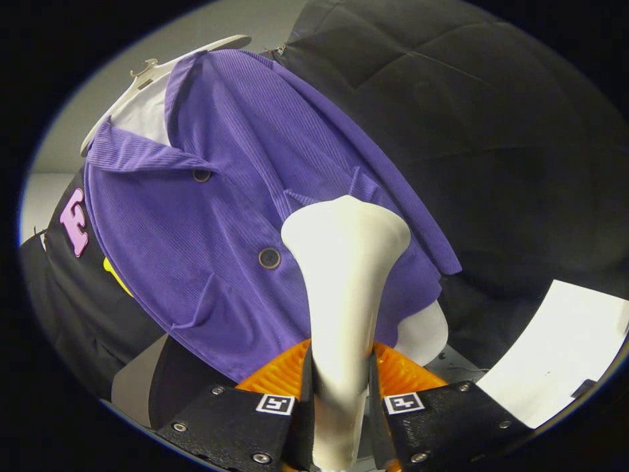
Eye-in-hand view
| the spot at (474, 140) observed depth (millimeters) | 414 |
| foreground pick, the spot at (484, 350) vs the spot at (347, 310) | spot at (347, 310) |
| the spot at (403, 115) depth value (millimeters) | 559 |
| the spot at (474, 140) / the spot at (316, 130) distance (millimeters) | 497 |
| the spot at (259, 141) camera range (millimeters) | 198 |
